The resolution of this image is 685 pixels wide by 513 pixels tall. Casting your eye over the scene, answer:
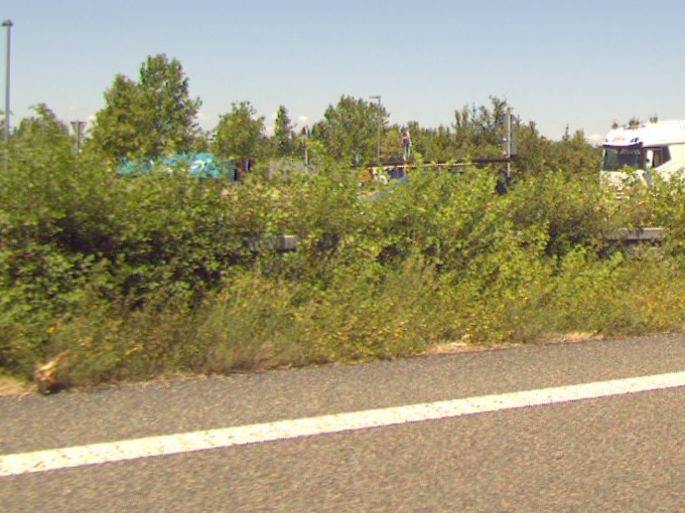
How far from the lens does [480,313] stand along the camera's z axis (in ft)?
25.9

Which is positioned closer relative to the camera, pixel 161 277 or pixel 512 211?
pixel 161 277

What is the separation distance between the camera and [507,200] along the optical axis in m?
9.56

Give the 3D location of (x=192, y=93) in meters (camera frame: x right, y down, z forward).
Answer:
(-10.93, -11.74, 74.29)

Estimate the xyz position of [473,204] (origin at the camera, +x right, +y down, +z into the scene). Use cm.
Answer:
(119, -44, 883)

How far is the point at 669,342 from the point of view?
748cm

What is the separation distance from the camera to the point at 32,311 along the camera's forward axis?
6912mm

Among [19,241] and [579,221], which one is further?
[579,221]

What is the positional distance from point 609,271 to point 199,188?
3.80 metres

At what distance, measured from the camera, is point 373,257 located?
330 inches

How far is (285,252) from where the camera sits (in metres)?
8.15

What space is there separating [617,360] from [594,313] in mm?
1238

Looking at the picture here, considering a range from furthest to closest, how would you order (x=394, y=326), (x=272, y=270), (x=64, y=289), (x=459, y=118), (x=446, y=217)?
(x=459, y=118) → (x=446, y=217) → (x=272, y=270) → (x=394, y=326) → (x=64, y=289)

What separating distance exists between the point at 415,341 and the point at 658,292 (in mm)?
2521

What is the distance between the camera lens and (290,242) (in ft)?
27.5

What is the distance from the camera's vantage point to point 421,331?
7.69 m

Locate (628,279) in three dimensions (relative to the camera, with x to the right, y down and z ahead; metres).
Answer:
(2.55, 0.20, 8.68)

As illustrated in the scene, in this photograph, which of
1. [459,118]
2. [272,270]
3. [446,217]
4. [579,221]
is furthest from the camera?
[459,118]

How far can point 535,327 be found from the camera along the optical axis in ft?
26.2

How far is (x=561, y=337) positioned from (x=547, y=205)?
1874mm

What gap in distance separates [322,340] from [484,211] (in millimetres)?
2214

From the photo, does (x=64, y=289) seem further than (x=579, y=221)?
No

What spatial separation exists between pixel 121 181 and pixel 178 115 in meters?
67.3
